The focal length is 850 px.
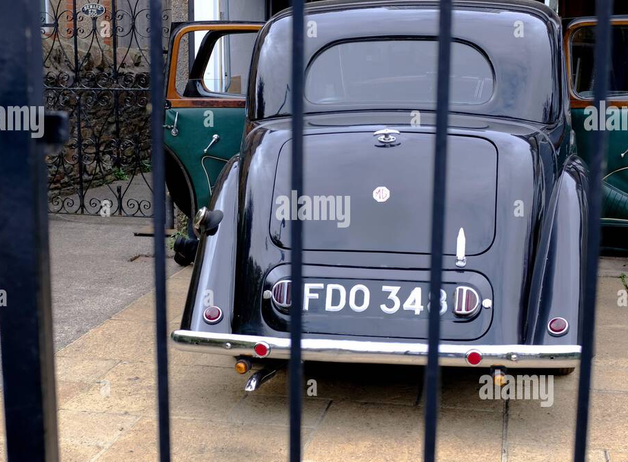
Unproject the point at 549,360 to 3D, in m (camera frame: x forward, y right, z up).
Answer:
(3.49, 0.97, -0.53)

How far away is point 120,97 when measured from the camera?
11246mm

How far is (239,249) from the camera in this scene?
13.1ft

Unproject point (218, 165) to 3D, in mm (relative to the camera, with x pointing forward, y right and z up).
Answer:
(5540, -618, 428)

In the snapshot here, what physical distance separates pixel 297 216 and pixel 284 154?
2.72m

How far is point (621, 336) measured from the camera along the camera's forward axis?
5284 millimetres

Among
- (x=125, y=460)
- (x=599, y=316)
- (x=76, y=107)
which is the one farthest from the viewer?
(x=76, y=107)

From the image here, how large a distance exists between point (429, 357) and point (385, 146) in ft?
8.66

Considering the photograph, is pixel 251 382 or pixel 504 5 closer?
pixel 251 382

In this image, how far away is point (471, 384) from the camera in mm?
4523

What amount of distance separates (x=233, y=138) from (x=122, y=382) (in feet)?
5.86

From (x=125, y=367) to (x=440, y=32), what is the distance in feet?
12.4

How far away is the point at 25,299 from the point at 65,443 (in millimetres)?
2530

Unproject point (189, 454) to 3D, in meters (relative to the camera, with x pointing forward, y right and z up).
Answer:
(3.67, -0.54, -0.97)

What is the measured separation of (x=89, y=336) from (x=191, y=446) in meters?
1.80

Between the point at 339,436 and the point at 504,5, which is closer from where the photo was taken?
the point at 339,436

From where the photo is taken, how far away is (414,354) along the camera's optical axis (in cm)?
354

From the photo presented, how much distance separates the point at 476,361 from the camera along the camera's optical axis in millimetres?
3516

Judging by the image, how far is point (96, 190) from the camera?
10.4 meters

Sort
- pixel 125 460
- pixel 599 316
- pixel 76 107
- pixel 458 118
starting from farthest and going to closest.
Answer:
pixel 76 107 > pixel 599 316 > pixel 458 118 > pixel 125 460

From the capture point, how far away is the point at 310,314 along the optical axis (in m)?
3.78

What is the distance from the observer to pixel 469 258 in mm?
3775

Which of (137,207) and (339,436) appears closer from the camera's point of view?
(339,436)
